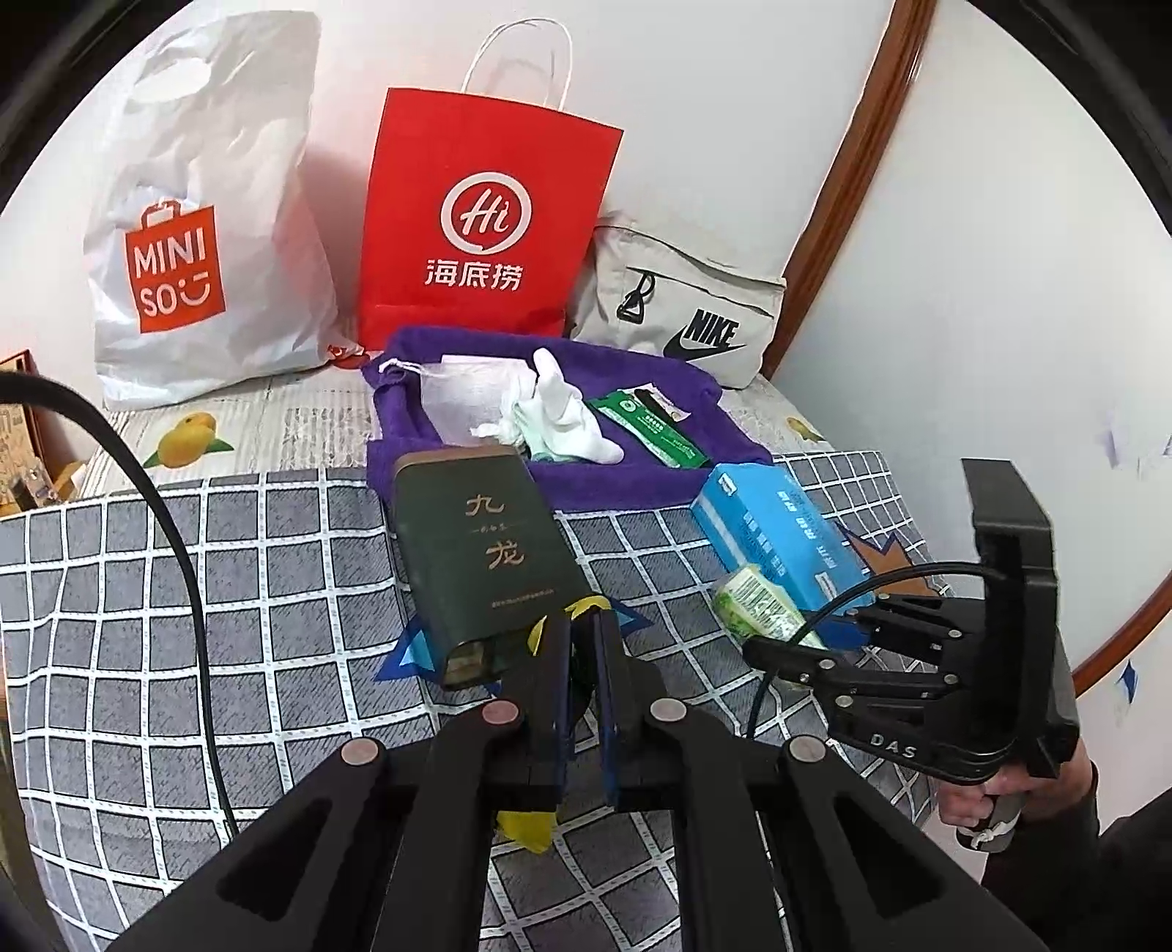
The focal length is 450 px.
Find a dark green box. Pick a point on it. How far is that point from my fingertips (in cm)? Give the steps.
Where the fingertips would meet: at (576, 626), depth ~ 13.1 cm
Dark green box: at (483, 550), depth ~ 21.4 cm
Ahead = object depth - fingertip depth = 21.4 - 13.1 = 8.3 cm
Right of the fingertips ~ -4.5 cm
Down from the fingertips ~ -1.5 cm
Straight-line distance = sqrt(ahead**2 + right**2 + down**2) = sqrt(8.3**2 + (-4.5)**2 + (-1.5)**2) = 9.6 cm
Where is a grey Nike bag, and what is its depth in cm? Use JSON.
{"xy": [680, 307], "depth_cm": 49.2}
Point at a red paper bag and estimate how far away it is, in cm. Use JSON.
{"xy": [483, 220], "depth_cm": 35.2}
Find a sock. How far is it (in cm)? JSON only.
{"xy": [522, 827], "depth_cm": 13.4}
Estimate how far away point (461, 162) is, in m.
0.301
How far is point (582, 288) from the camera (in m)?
0.483
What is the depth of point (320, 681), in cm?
19.4
